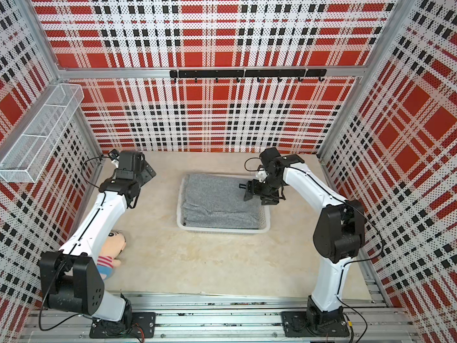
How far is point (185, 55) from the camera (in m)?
0.88
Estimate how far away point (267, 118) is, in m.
1.13
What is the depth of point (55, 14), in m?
0.78
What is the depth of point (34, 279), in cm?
79.9
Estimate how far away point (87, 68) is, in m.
0.92
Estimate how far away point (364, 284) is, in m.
0.84
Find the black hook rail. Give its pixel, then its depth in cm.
(195, 74), 89.8 cm
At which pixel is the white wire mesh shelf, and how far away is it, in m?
(26, 161), 0.701 m
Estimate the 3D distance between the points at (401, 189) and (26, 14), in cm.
134.1
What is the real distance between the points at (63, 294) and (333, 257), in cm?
56.8
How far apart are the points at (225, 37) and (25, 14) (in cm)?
64.9
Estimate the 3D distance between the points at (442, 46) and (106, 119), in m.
1.21
